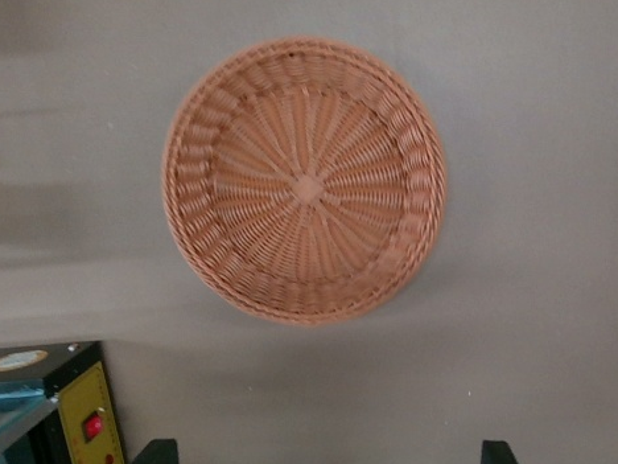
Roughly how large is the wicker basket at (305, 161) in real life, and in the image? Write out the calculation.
Actual span ≈ 29.2 cm
Edge pixels: (303, 37), (303, 324)
Span in pixels = 324 − 37 = 287 px
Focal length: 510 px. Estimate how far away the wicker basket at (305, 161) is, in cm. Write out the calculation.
Distance from the camera = focal length × actual span / span in pixels = 510 × 29.2 / 287 = 51.9 cm
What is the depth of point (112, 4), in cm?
53.7
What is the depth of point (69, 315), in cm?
61.7
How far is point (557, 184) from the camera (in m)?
0.586
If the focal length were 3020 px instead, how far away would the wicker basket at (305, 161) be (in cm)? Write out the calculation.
Distance from the camera = focal length × actual span / span in pixels = 3020 × 29.2 / 287 = 307.3 cm
